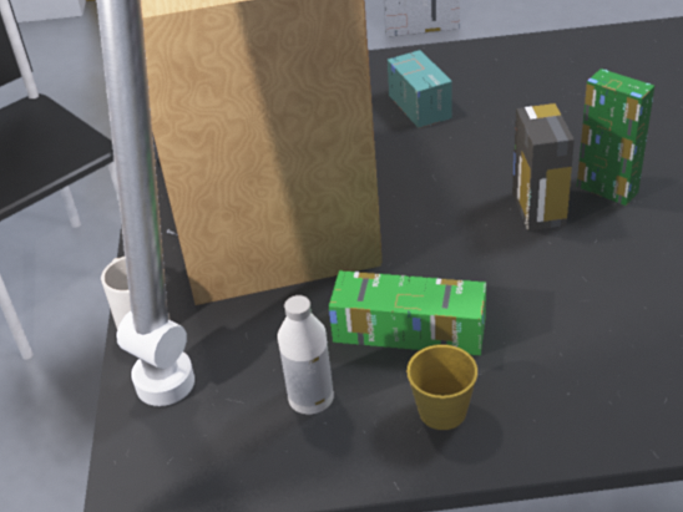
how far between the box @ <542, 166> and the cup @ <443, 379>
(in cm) roughly 37 cm
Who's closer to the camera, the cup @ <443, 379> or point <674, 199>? the cup @ <443, 379>
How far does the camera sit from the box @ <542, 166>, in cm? roughly 142 cm
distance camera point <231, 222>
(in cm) roughly 135 cm
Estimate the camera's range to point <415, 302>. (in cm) roughly 130 cm
